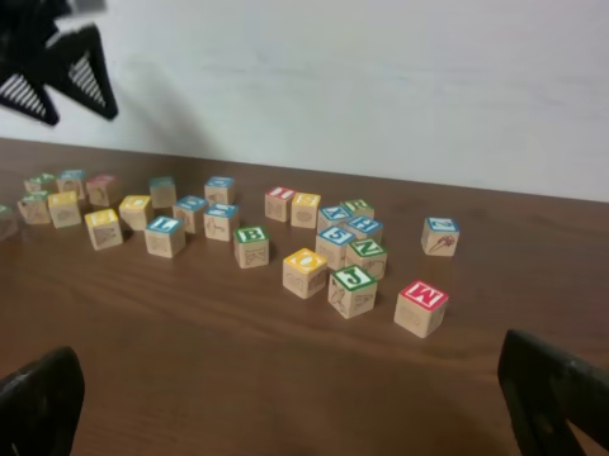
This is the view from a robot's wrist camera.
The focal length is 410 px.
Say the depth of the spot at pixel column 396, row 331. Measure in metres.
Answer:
0.349
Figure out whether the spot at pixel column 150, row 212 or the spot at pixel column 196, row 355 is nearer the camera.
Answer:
spot at pixel column 196, row 355
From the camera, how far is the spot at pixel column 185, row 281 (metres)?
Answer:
0.392
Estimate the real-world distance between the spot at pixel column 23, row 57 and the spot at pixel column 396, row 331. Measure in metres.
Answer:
0.369
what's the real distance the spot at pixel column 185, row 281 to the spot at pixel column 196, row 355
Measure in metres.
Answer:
0.095
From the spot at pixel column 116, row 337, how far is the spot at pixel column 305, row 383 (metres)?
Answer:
0.157
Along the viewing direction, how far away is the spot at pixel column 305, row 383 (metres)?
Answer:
0.298
